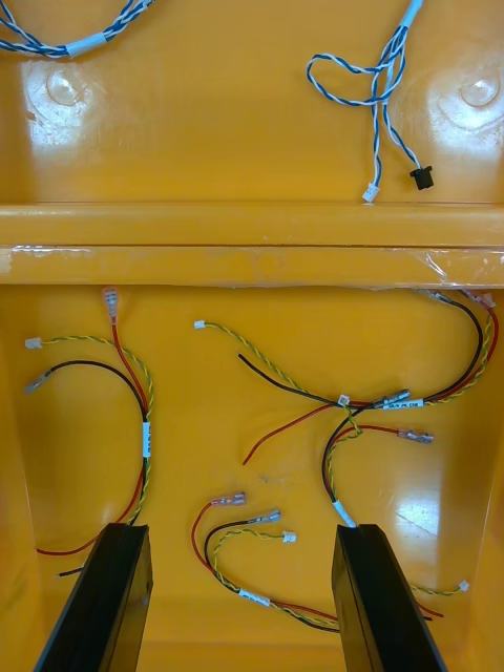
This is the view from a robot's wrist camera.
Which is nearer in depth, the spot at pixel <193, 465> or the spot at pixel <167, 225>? the spot at pixel <167, 225>
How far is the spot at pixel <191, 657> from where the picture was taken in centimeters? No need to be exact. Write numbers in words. twenty-nine centimetres
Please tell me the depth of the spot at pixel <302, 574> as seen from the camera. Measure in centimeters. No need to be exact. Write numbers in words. twenty-eight centimetres
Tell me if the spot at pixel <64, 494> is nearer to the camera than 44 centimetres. yep
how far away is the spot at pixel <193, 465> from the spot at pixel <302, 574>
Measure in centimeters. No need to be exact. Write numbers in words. eleven centimetres
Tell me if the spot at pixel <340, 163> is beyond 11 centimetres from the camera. yep
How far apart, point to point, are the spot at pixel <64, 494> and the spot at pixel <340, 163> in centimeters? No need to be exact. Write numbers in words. twenty-six centimetres
